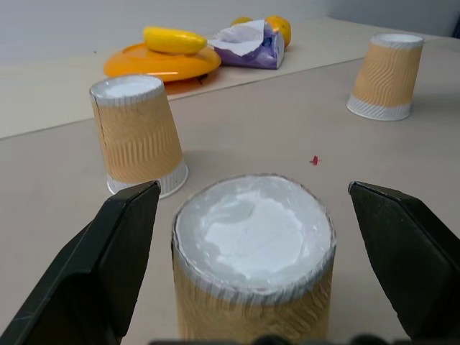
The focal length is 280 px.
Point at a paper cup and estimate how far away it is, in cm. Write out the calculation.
Pixel: (253, 246)
Endpoints: (172, 259), (333, 259)
Span in pixels = 333 − 172 = 161 px
Real span ≈ 4.8 cm
Depth = focal length × real span / span in pixels = 280 × 4.8 / 161 = 8.3 cm
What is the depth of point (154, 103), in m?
0.201
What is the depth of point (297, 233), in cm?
8.7
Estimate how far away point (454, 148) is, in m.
0.273
